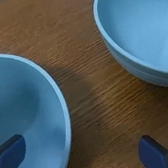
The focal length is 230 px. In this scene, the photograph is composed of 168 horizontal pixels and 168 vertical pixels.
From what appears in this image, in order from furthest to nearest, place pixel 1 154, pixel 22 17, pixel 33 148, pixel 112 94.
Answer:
pixel 22 17 → pixel 112 94 → pixel 33 148 → pixel 1 154

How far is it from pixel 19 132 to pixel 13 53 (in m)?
0.113

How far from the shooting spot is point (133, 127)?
0.736 ft

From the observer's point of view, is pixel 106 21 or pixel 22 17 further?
pixel 22 17

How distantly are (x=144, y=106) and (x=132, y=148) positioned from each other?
1.81 inches

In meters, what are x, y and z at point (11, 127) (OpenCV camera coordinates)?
(-0.076, 0.045, 0.229)

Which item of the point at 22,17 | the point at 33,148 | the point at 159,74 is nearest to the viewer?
the point at 159,74

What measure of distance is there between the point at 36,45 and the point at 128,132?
16.0 cm

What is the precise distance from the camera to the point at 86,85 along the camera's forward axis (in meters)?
0.253

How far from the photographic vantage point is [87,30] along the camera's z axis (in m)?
0.292

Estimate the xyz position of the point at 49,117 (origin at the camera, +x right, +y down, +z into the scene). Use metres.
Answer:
(-0.032, 0.031, 0.207)

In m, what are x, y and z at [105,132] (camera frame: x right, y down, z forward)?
(0.021, 0.048, 0.226)

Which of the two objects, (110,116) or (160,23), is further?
(160,23)

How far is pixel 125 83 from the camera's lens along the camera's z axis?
0.249 meters

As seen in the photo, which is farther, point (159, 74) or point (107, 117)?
point (107, 117)

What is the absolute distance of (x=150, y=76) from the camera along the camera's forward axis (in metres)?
0.189

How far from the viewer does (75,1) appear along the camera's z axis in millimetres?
322

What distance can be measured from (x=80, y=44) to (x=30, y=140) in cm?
13.2

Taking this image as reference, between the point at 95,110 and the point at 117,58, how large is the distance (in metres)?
0.065

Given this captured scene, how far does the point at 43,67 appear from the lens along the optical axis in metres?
0.271

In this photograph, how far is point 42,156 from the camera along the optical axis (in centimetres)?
21.2

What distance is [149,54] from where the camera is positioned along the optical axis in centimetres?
26.3

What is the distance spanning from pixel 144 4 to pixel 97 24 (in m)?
0.100
